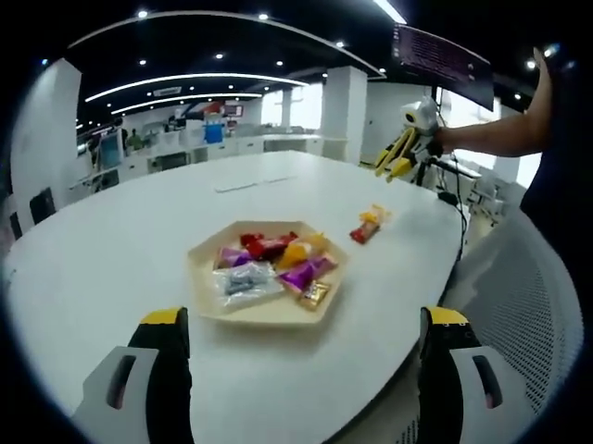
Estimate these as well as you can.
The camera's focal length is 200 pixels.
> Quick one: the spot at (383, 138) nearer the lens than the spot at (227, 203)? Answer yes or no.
No.
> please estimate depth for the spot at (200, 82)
4106 millimeters.
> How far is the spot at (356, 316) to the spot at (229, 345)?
142 millimeters.
